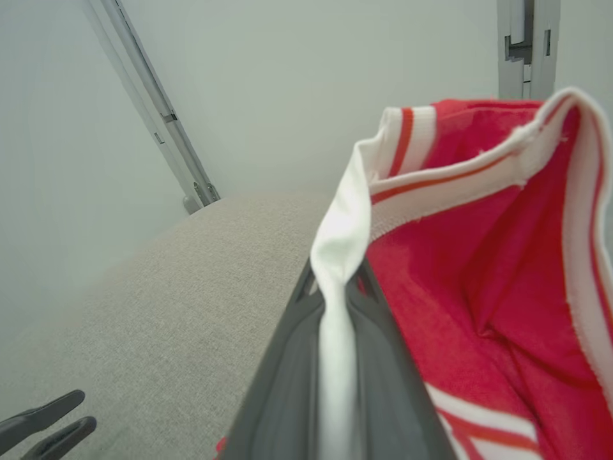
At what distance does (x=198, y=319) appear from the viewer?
12.83 inches

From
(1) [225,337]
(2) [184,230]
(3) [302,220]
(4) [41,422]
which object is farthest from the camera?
(2) [184,230]

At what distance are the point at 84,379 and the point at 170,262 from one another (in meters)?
0.17

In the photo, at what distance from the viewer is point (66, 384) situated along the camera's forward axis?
31.6 centimetres

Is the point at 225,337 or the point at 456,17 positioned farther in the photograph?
the point at 456,17

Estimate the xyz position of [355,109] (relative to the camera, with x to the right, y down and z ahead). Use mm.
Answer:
(104, -253, 658)

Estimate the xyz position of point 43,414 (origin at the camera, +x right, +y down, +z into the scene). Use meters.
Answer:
(-0.180, 0.127, 0.218)

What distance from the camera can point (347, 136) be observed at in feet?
2.30

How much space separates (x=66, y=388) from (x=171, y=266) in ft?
0.56

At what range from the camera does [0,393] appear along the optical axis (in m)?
0.34

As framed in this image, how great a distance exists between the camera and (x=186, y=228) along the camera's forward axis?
53.7cm

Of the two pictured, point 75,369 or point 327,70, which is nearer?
point 75,369

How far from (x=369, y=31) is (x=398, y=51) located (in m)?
0.06

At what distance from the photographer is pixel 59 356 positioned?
0.36 metres

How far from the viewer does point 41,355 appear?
0.37 meters

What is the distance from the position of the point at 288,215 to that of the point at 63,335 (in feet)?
1.03

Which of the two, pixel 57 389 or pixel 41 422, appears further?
pixel 57 389

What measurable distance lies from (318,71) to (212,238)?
41.2 cm

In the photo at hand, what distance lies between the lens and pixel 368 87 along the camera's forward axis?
61.7 cm

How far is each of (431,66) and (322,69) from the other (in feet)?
0.72

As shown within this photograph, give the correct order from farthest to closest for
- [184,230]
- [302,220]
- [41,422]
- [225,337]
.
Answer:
[184,230], [302,220], [225,337], [41,422]

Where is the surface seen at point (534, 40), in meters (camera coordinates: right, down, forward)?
(0.337, -0.281, 0.434)

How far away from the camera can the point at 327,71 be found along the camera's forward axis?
0.64 metres
